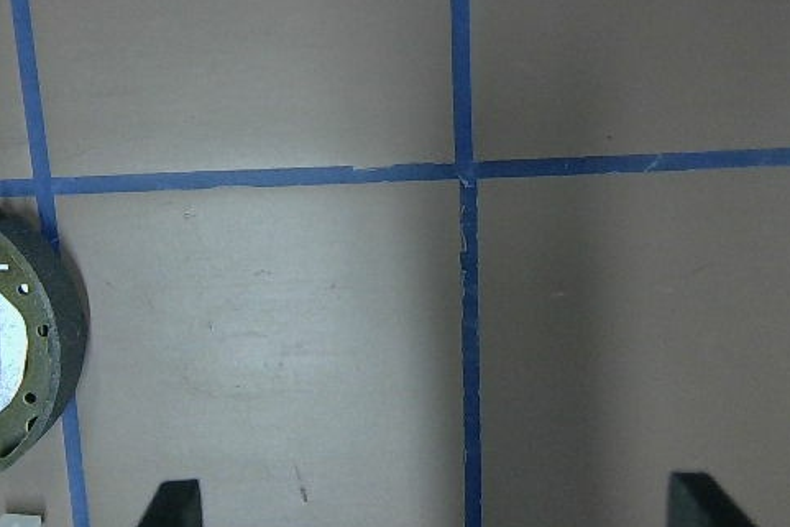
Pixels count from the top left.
Input: Exercise: find the lateral displacement from the fingertips to the brake shoe at [22, 342].
Options: left by 214 mm | right by 214 mm
Output: left by 214 mm
Input: remaining end effector advance to the brake shoe at [22, 342]?
Options: 270 mm | 542 mm
Output: 270 mm
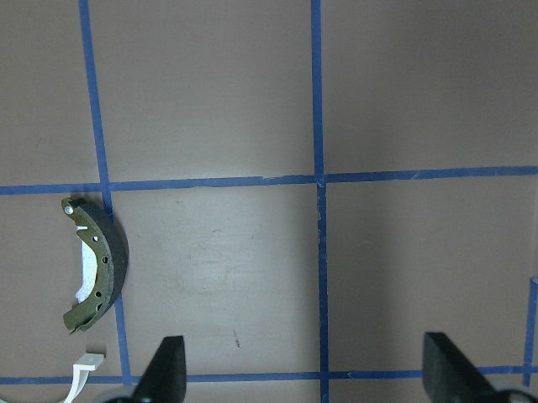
Input: Exercise: find the lateral displacement from the fingertips to the brake shoe at [97, 264].
Options: right by 207 mm | left by 207 mm
Output: left by 207 mm
Input: remaining end effector advance to the brake shoe at [97, 264]?
Options: 96 mm | 266 mm | 160 mm
Output: 266 mm
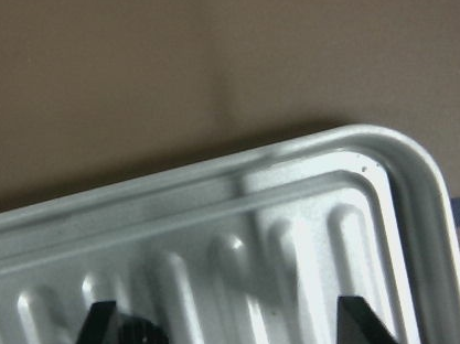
Input: Exercise: find the lateral displacement from the fingertips to the shallow silvery ribbed tray at [163, 186].
Output: left by 19 mm
